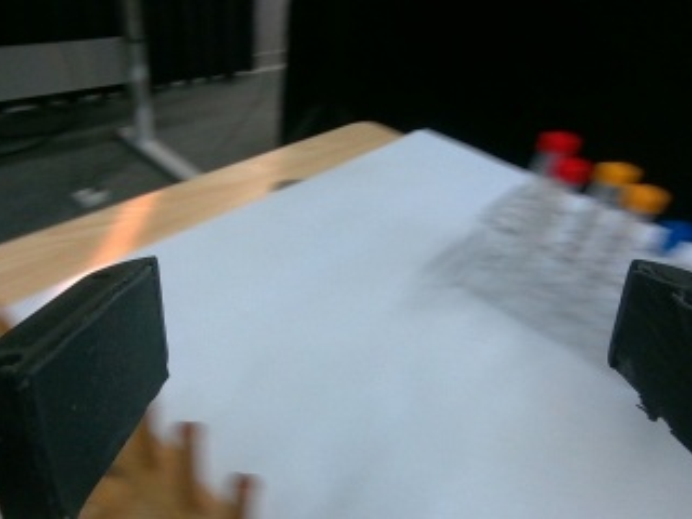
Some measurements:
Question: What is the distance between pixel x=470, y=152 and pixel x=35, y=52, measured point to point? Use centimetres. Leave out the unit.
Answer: 140.9

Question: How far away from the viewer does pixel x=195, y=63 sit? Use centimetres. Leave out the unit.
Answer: 228.9

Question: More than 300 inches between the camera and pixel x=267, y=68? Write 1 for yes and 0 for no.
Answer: 0

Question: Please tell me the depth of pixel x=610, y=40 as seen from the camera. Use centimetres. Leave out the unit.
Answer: 82.9

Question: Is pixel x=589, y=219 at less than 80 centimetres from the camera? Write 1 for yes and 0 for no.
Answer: 1

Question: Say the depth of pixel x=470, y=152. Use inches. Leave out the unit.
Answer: 25.0

